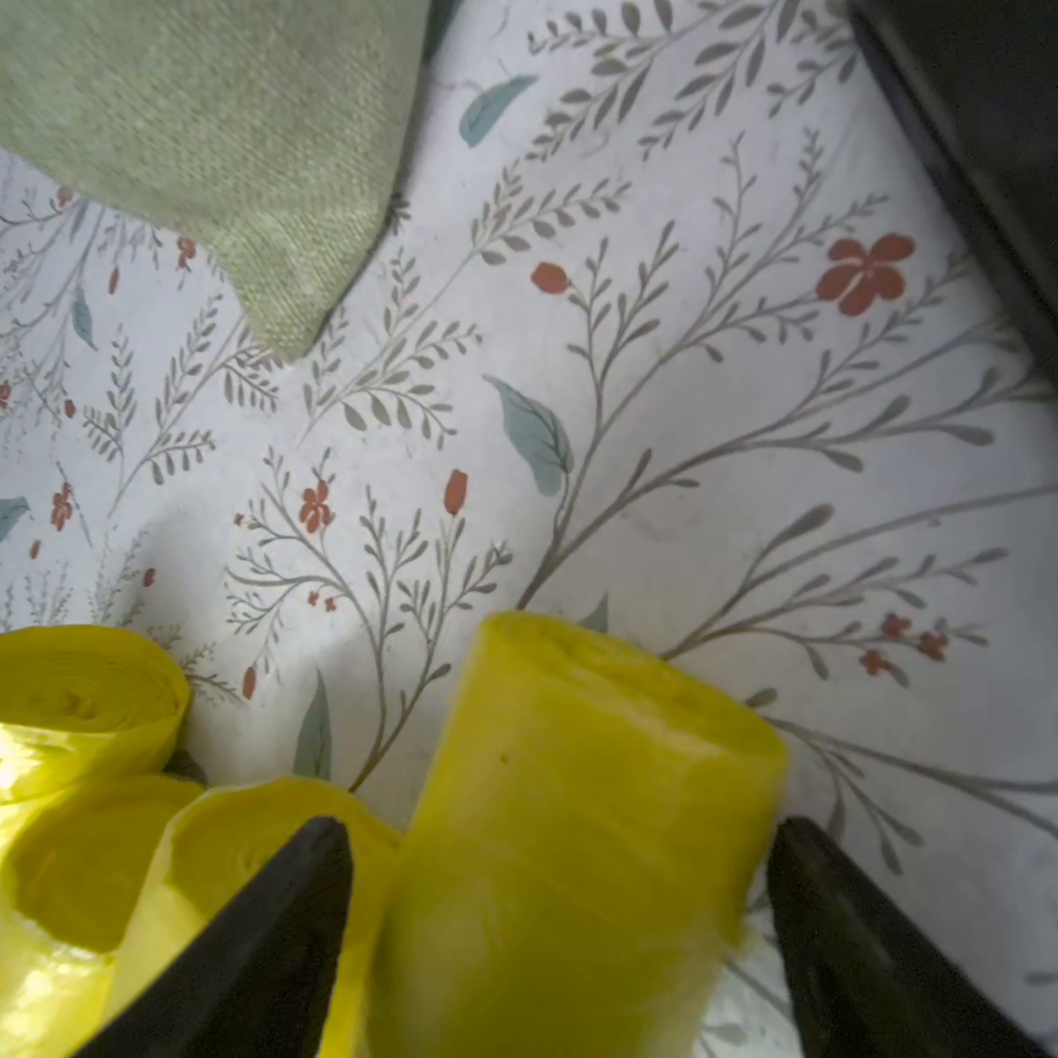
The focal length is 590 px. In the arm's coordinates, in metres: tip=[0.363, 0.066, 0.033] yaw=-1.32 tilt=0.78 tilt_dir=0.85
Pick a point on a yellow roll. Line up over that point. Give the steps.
Yellow roll: at (569, 805)
Where the gripper would land: (561, 855)
Error right in the picture ≈ 0.012 m
Error up in the picture ≈ 0.014 m
Picture right, in the arm's axes = (cos(yaw), sin(yaw)) = (cos(-1.32), sin(-1.32)) = (0.248, -0.969)
Picture up, in the arm's axes = (-sin(yaw), cos(yaw)) = (0.969, 0.248)
Move = error right × picture right + error up × picture up = 0.012 × (0.248, -0.969) + 0.014 × (0.969, 0.248) = (0.017, -0.008) m
Goal = tip + move = (0.363, 0.066) + (0.017, -0.008) = (0.380, 0.058) m
Length of the move = √(0.017² + (-0.008)²) = 0.019 m
Lined up before the move (within 0.02 m)? 0.019 < 0.02, so yes
